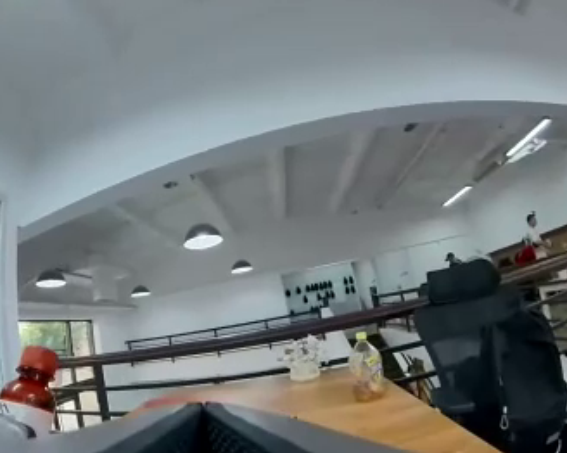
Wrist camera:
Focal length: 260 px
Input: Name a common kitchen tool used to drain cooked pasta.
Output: A colander
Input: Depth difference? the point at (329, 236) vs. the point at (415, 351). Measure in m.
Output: Around 2.07m
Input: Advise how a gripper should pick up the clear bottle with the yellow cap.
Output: Grip it gently around the middle of its body and keep it upright so it doesn't get squeezed or tipped over.
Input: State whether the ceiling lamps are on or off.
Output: The hanging lamps are on.
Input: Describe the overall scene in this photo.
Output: The view is tilted and looks across a wooden table in a bright, white-walled indoor space with dark railings and hanging dome lamps. Bottles are in the foreground, and a black office chair stands by the table on the right. A person is visible in the background at the far right.
